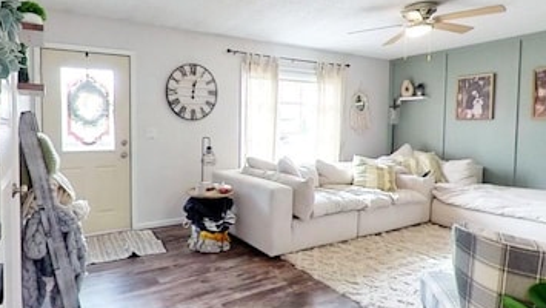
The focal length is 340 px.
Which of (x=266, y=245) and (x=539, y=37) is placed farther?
(x=539, y=37)

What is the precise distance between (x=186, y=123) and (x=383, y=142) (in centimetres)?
347

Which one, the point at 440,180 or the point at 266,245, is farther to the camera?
the point at 440,180

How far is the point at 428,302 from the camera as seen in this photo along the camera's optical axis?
201 centimetres

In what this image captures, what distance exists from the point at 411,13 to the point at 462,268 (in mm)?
2436

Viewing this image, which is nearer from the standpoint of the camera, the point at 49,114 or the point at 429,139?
the point at 49,114

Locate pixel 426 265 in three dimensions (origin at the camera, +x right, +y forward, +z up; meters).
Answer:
(1.20, 3.24, -0.91)

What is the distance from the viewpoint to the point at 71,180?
3.16 meters

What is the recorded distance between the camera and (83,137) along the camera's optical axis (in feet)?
10.6

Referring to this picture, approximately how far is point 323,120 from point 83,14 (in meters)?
3.43

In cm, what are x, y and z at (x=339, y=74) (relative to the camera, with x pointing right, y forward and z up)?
(86, 522, 117)

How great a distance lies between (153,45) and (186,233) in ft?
6.88

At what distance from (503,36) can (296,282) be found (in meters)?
4.00

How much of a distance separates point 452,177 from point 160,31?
403 centimetres

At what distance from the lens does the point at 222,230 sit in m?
3.19

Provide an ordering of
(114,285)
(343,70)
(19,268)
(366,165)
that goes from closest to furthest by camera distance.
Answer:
(19,268) → (114,285) → (366,165) → (343,70)

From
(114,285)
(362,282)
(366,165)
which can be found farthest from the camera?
(366,165)

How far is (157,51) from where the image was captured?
11.8ft

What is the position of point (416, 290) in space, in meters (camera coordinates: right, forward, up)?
(0.95, 2.77, -0.96)

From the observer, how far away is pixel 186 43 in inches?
150

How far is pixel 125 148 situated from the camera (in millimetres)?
3496

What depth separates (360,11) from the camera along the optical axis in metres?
3.39

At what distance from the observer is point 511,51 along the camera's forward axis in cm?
481
